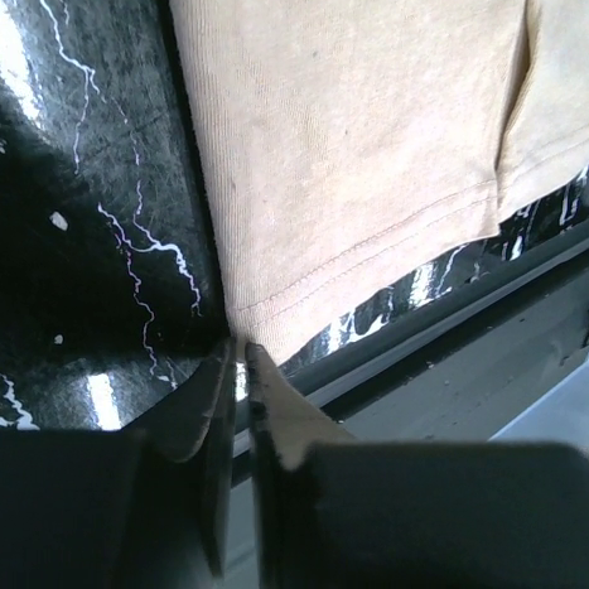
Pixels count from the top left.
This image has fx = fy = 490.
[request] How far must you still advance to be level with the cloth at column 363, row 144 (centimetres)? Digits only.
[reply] 4.1
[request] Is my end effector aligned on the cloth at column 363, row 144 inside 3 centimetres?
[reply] no
